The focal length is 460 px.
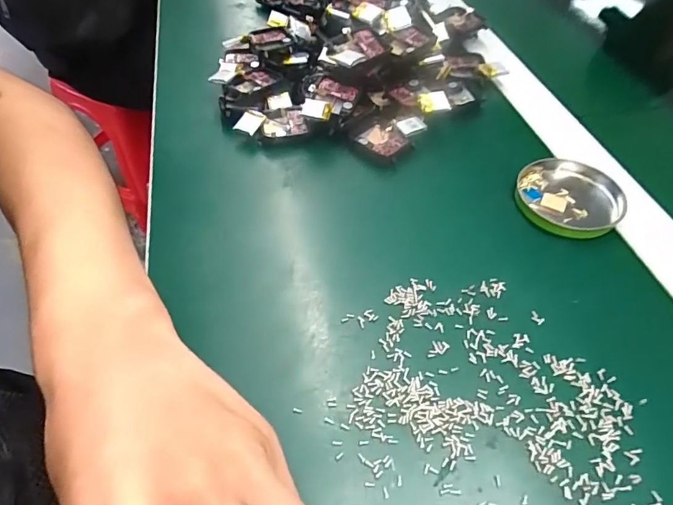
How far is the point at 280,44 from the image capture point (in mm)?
396

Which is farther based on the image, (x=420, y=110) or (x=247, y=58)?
(x=247, y=58)

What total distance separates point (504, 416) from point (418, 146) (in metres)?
0.20

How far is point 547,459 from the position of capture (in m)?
0.21

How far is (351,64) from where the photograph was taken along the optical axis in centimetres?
35.3

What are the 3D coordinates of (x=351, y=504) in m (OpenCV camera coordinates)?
(0.006, 0.109, 0.202)

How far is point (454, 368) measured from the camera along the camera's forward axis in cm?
24.2

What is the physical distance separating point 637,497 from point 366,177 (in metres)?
0.23

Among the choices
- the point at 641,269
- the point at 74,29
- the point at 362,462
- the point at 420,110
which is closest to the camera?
the point at 362,462

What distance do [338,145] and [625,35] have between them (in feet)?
3.74

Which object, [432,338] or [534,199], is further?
[534,199]

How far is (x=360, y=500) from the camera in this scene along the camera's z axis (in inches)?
8.02

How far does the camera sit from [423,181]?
33.3 cm

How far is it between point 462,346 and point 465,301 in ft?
0.09

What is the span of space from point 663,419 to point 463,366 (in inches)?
3.65

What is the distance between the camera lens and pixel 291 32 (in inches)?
15.77

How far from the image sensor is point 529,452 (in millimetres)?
217

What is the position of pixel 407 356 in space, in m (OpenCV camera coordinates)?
(0.037, 0.054, 0.244)

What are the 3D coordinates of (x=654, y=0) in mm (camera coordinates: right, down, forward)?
(726, -578, 1076)

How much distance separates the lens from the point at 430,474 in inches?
8.28

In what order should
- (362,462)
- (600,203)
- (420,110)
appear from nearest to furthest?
1. (362,462)
2. (600,203)
3. (420,110)

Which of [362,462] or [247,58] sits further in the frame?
[247,58]

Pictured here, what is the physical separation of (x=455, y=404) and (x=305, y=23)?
34.1cm
